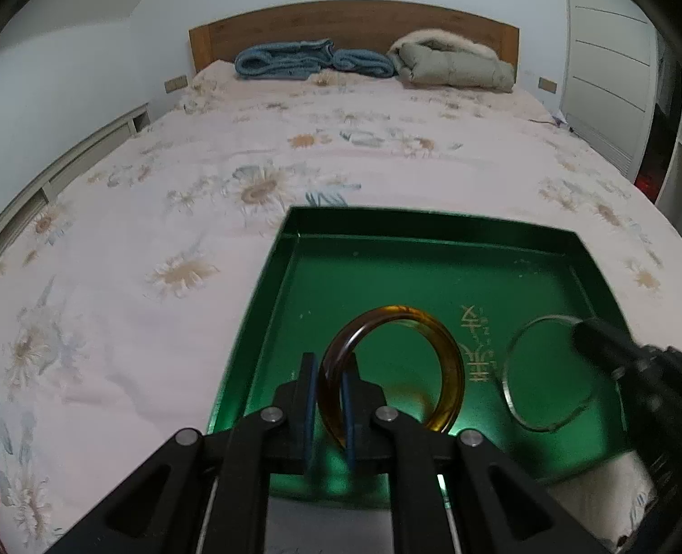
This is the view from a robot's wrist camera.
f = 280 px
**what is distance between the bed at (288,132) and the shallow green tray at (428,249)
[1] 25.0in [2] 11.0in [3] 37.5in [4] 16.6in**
4

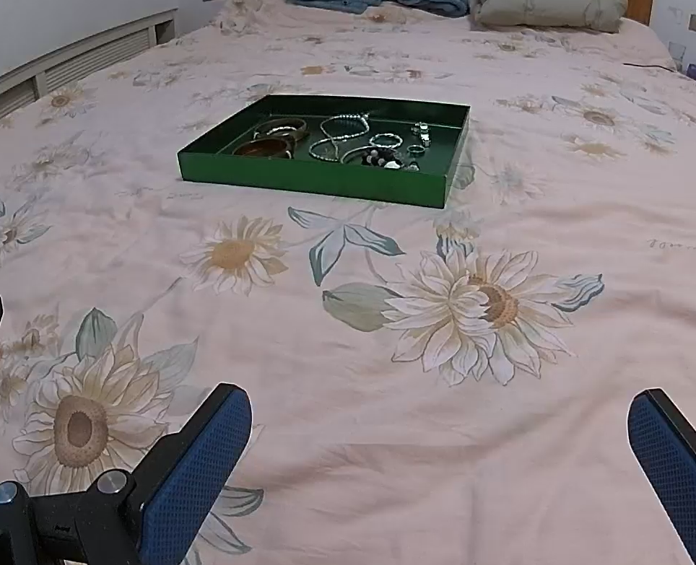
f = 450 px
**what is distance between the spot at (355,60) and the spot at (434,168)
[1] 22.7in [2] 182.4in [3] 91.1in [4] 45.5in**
1

